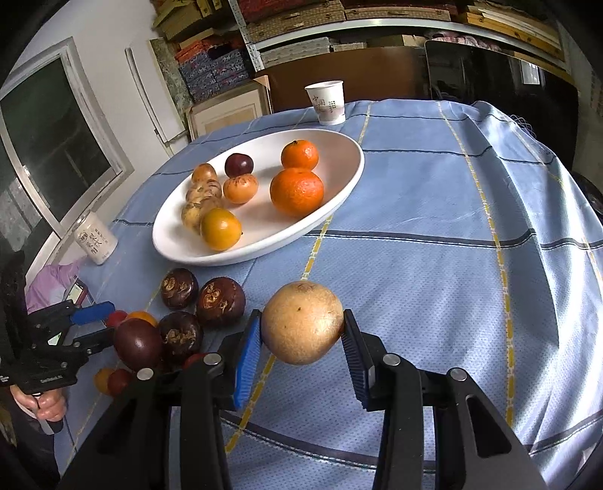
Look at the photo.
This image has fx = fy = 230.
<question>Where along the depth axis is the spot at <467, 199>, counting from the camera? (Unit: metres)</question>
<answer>0.185 m</answer>
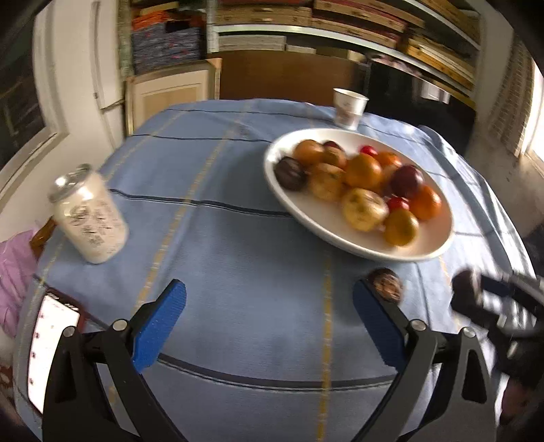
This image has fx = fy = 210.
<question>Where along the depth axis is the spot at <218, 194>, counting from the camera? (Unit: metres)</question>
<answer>0.242 m</answer>
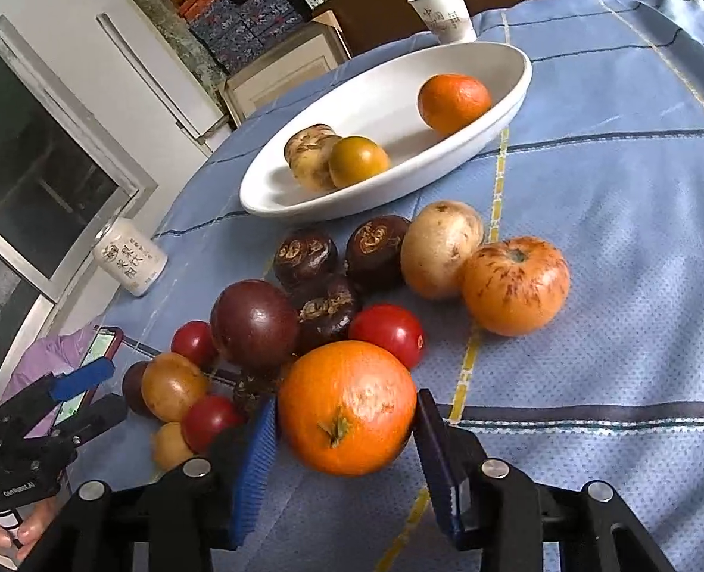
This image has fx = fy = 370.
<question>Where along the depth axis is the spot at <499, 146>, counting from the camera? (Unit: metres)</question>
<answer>0.210 m</answer>
